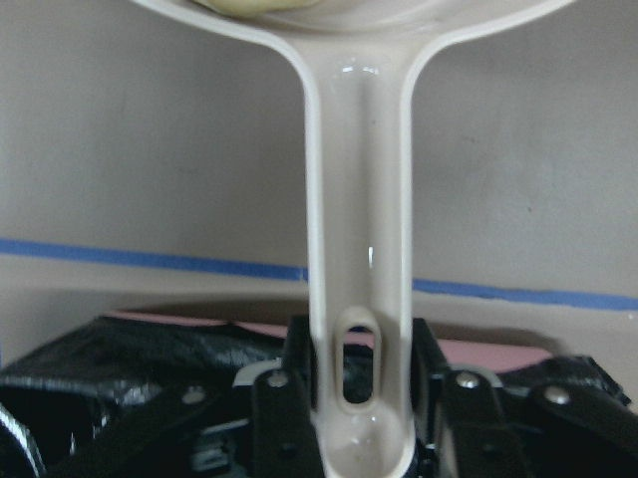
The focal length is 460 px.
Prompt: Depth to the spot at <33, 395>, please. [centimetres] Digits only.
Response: 21

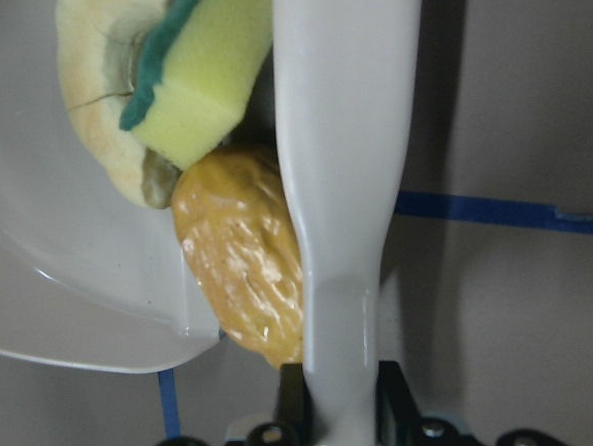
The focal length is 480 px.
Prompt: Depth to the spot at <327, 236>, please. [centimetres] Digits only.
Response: 13

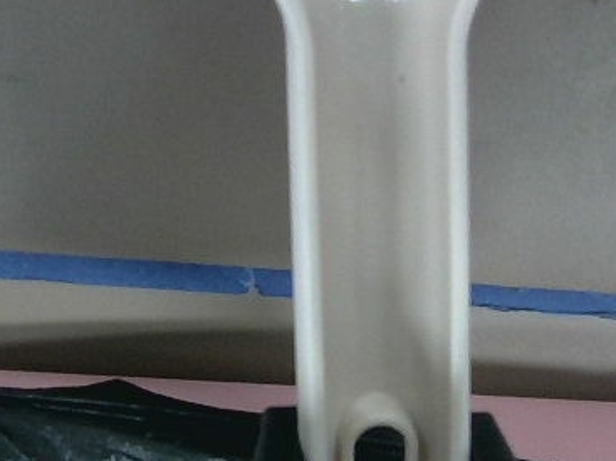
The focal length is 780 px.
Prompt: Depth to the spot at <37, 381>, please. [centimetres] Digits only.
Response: 24

